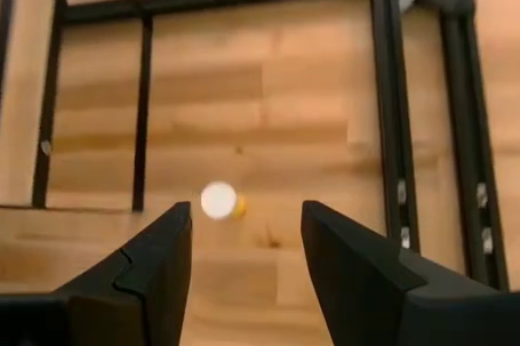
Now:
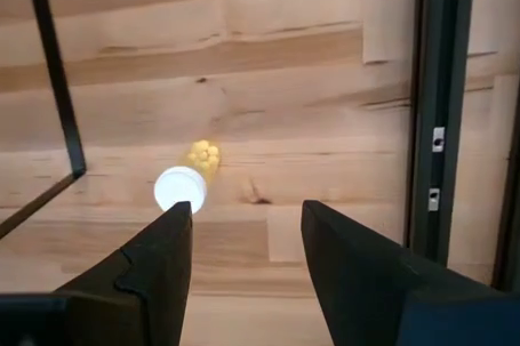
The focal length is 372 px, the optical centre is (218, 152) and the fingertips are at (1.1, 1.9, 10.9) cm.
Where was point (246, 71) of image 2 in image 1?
[269, 146]
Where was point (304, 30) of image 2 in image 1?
[309, 121]
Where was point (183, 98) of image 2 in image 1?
[224, 163]
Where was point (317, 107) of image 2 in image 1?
[316, 173]
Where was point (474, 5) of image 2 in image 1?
[411, 110]
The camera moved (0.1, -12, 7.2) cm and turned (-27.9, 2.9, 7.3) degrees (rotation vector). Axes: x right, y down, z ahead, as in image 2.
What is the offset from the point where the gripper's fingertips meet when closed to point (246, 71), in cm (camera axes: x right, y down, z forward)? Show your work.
Same point in image 1: (269, 146)
Lens distortion: small
Without the rotation = (269, 146) rotated by (27.9, -2.9, -7.3) degrees = (241, -58)
Shift in y = -58 - 71 = -129 px
Pixels from centre = -58 - 152 = -210 px
Depth = (focal length * move down - pixels from centre * move ahead) / shift = (372 * (-12) - (-210) * 7.2) / (-129) = (-4464 - (-1512)) / (-129) = -2952 / (-129) = 22.9 cm
Right of the camera = (x - centre x) * depth / focal length = (246 - 218) * 22.9 / 372 = 1.7 cm
Down from the camera = (y - centre y) * depth / focal length = (71 - 152) * 22.9 / 372 = -5.0 cm
From the fingertips = (right, down, depth) - fingertips = (1.7, -5.0, 22.9) - (1.1, 1.9, 10.9) = (0.6, -6.9, 12.0) cm
If I closed now, would that point be between the fingertips? no
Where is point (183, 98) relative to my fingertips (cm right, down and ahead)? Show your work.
Same point in image 1: (224, 163)
Lens distortion: small
Without the rotation = (224, 163) rotated by (27.9, -2.9, -7.3) degrees = (193, -30)
Shift in y = -30 - 98 = -128 px
Pixels from centre = -30 - 152 = -182 px
Depth = (focal length * move down - pixels from centre * move ahead) / shift = (372 * (-12) - (-182) * 7.2) / (-128) = (-4464 - (-1310.4)) / (-128) = -3153.6 / (-128) = 24.6 cm
Right of the camera = (x - centre x) * depth / focal length = (183 - 218) * 24.6 / 372 = -2.3 cm
Down from the camera = (y - centre y) * depth / focal length = (98 - 152) * 24.6 / 372 = -3.6 cm
From the fingertips = (right, down, depth) - fingertips = (-2.3, -3.6, 24.6) - (1.1, 1.9, 10.9) = (-3.4, -5.5, 13.7) cm
If I closed now, would that point be between the fingertips? no
